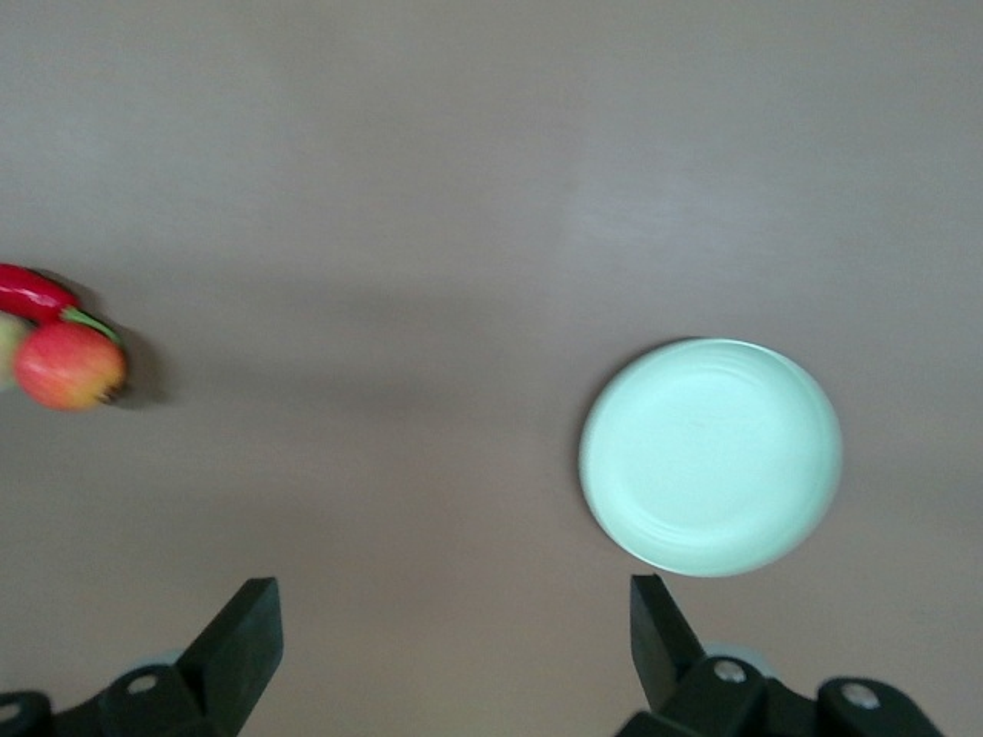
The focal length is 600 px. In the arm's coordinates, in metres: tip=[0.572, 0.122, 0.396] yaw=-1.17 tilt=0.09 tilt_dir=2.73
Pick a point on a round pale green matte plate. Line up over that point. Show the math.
Round pale green matte plate: at (711, 446)
Going straight down, the gripper lands at: (507, 360)
Offset right in the picture ≈ 0.190 m
Offset up in the picture ≈ -0.080 m
Picture right, in the arm's axes = (cos(yaw), sin(yaw)) = (cos(-1.17), sin(-1.17)) = (0.390, -0.921)
Picture up, in the arm's axes = (-sin(yaw), cos(yaw)) = (0.921, 0.390)
Move = offset right × picture right + offset up × picture up = 0.190 × (0.390, -0.921) + (-0.080) × (0.921, 0.390) = (0.000, -0.206) m
Goal = tip + move = (0.572, 0.122) + (0.000, -0.206) = (0.572, -0.084) m
Length of the move = √(0.000² + (-0.206)²) = 0.206 m
Lined up before the move (within 0.02 m)? 0.206 ≥ 0.02, so no
